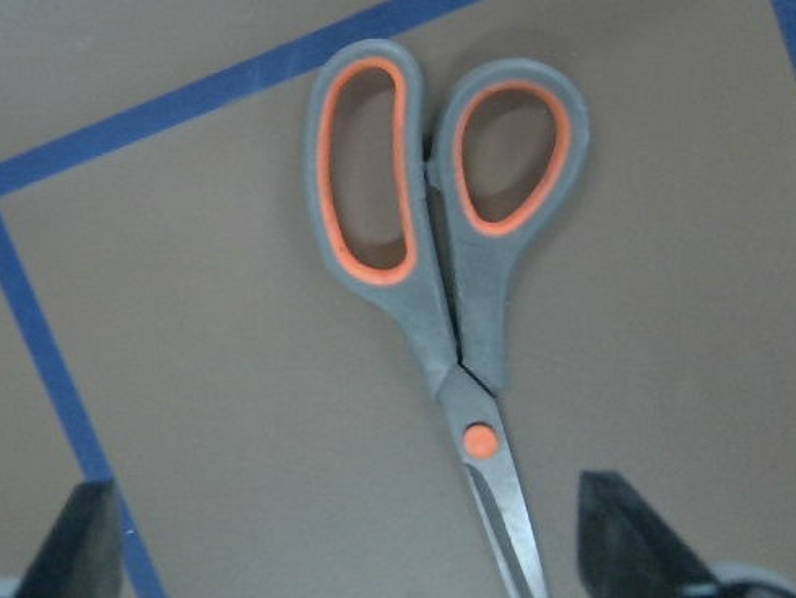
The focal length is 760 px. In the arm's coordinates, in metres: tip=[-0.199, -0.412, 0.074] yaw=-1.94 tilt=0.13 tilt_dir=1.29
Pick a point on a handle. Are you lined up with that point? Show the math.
Handle: at (405, 290)
Spot straight below the gripper: (360, 383)
Gap right in the image ≈ 0.014 m
Gap up in the image ≈ 0.031 m
Image right, in the arm's axes = (cos(yaw), sin(yaw)) = (cos(-1.94), sin(-1.94)) = (-0.361, -0.933)
Image up, in the arm's axes = (-sin(yaw), cos(yaw)) = (0.933, -0.361)
Move = gap right * image right + gap up * image up = 0.014 * (-0.361, -0.933) + 0.031 * (0.933, -0.361) = (0.024, -0.024) m
Target = tip + move = (-0.199, -0.412) + (0.024, -0.024) = (-0.175, -0.436) m
Length of the move = sqrt(0.024^2 + (-0.024)^2) = 0.034 m
Lined up (within 0.02 m)? 0.034 >= 0.02, so no
